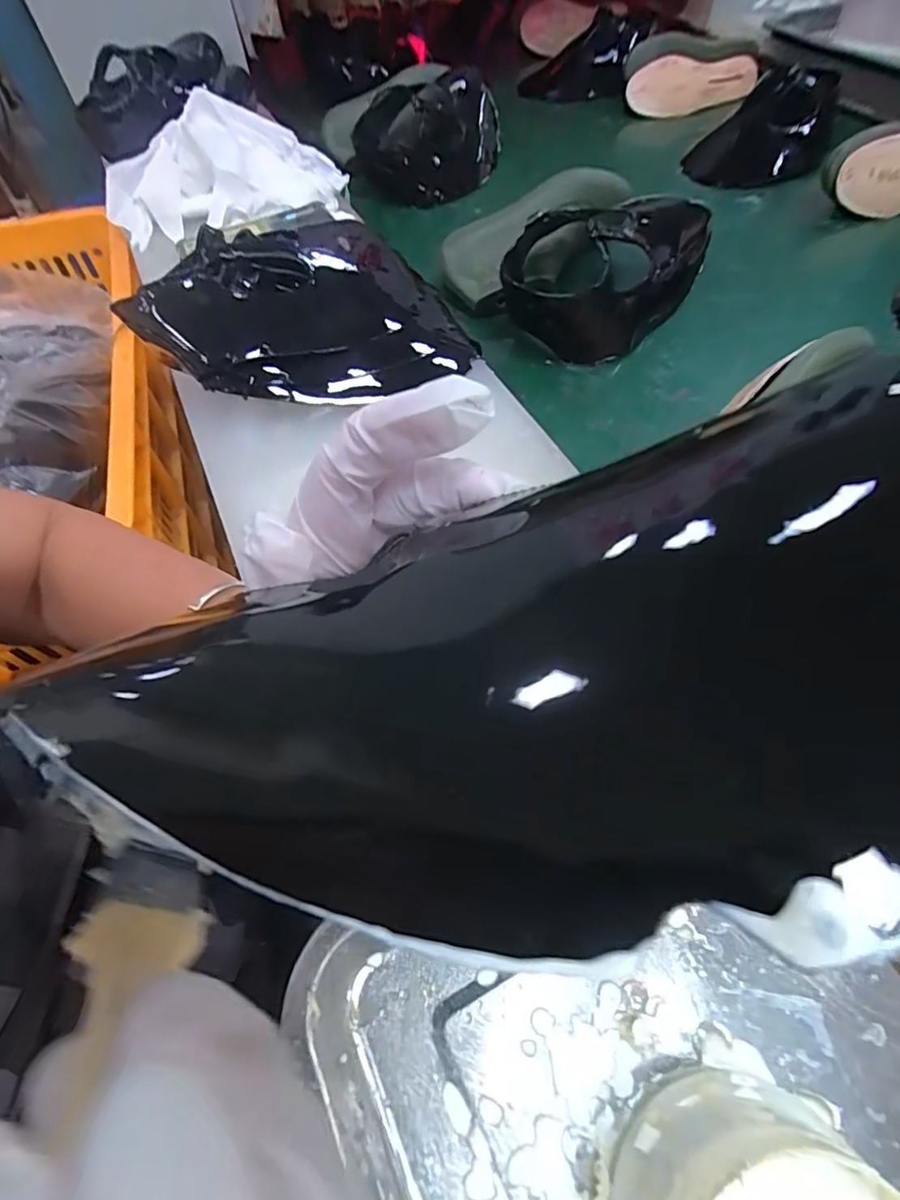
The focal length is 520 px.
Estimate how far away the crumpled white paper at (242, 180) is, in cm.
61.2
